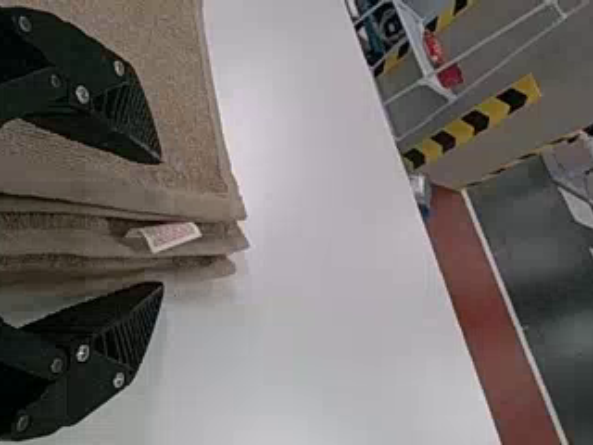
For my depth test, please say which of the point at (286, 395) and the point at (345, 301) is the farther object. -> point at (345, 301)
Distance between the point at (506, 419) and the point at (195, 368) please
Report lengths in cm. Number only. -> 233.7
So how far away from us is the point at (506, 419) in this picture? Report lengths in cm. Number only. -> 202.7
